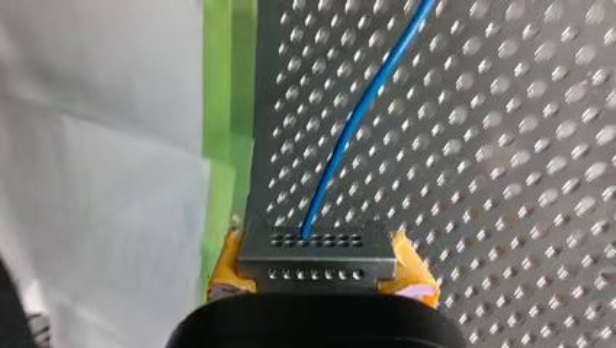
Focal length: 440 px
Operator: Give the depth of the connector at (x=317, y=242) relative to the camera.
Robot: I'd say 12.3 centimetres.
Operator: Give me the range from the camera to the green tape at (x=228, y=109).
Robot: 35.2 centimetres or so.
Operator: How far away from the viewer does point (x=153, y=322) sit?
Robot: Approximately 45.7 centimetres.
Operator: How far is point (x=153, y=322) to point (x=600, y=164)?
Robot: 41.8 centimetres or so.
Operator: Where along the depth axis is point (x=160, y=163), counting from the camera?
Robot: About 40.1 centimetres.
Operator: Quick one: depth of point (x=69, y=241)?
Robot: 51.4 centimetres from the camera.
